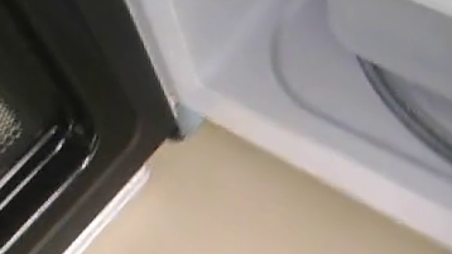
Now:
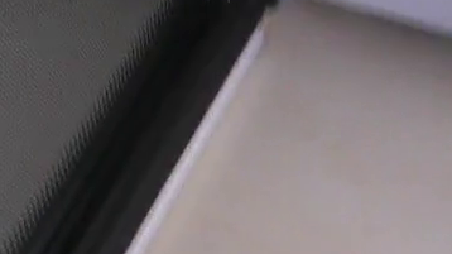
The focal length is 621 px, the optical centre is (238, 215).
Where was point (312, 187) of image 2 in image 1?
out of view
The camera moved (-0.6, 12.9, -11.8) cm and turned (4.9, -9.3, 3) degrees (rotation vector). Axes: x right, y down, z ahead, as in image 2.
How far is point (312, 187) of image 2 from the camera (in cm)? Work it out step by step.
Match in image 1: out of view, so can't triangulate
Depth by eye ≈ 38.3 cm
